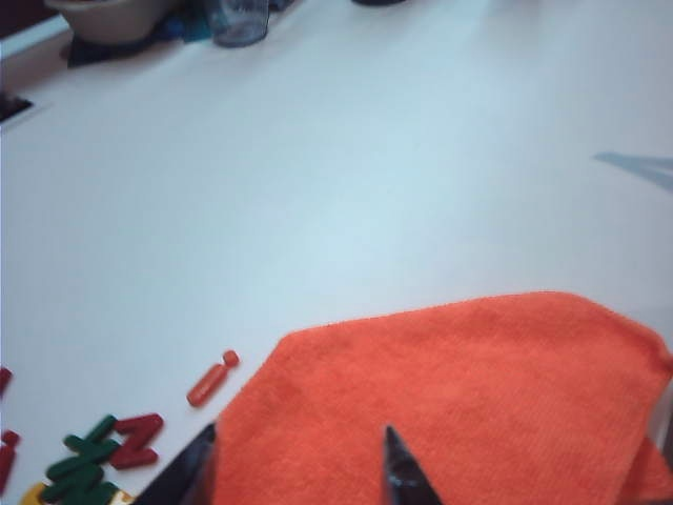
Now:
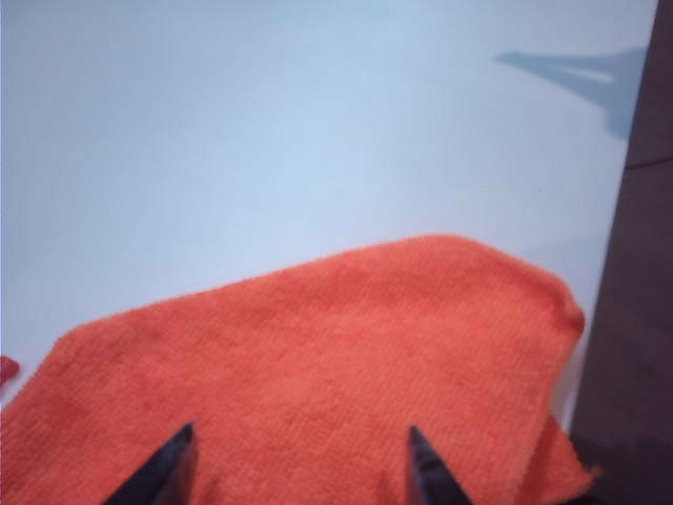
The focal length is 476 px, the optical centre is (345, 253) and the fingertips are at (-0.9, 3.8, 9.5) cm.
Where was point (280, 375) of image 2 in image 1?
[437, 380]
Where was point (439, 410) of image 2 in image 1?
[561, 418]
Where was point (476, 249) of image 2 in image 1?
[587, 305]
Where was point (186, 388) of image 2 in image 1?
[370, 382]
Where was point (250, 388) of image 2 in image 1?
[416, 387]
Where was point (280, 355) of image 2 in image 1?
[435, 367]
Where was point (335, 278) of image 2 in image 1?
[474, 316]
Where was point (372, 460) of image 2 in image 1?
[513, 444]
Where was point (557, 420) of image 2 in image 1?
[652, 441]
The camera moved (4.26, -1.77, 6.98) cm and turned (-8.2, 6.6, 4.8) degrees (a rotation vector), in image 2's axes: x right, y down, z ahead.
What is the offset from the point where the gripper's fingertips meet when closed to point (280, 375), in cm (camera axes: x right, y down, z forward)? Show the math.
Same point in image 1: (437, 380)
Lens distortion: small
Without the rotation = (437, 380) rotated by (8.2, -6.6, -4.8) degrees = (386, 302)
Parallax in x = 386 - 280 = 106 px
Pixels from centre = 386 - 345 = 41 px
Depth = (focal length · move right - pixels from centre · move ahead) / parallax = (476 · 4.26 - 41 · 6.98) / 106 = (2027.76 - 286.18) / 106 = 1741.58 / 106 = 16.4 cm
Right of the camera = (x - centre x) · depth / focal length = (280 - 345) · 16.4 / 476 = -2.2 cm
Down from the camera = (y - centre y) · depth / focal length = (375 - 253) · 16.4 / 476 = 4.2 cm
From the fingertips = (right, down, depth) - fingertips = (-2.2, 4.2, 16.4) - (-0.9, 3.8, 9.5) = (-1.3, 0.4, 6.9) cm
Is that point where the fingertips would close? no
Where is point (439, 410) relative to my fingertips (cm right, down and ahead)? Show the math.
Same point in image 1: (561, 418)
Lens distortion: small
Without the rotation = (561, 418) rotated by (8.2, -6.6, -4.8) degrees = (501, 325)
Parallax in y = 325 - 410 = -85 px
Pixels from centre = 325 - 253 = 72 px
Depth = (focal length · move down - pixels from centre · move ahead) / parallax = (476 · (-1.77) - 72 · 6.98) / (-85) = (-842.52 - 502.56) / (-85) = -1345.08 / (-85) = 15.8 cm
Right of the camera = (x - centre x) · depth / focal length = (439 - 345) · 15.8 / 476 = 3.1 cm
Down from the camera = (y - centre y) · depth / focal length = (410 - 253) · 15.8 / 476 = 5.2 cm
From the fingertips = (right, down, depth) - fingertips = (3.1, 5.2, 15.8) - (-0.9, 3.8, 9.5) = (4.0, 1.4, 6.3) cm
Is that point where the fingertips would close? no
